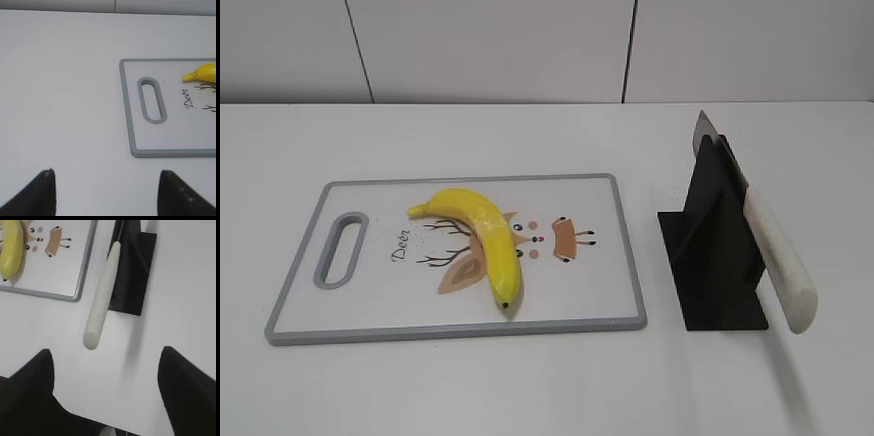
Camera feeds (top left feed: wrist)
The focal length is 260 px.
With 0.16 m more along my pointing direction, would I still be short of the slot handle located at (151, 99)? yes
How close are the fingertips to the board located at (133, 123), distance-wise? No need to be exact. 0.32 m
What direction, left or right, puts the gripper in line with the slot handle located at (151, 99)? right
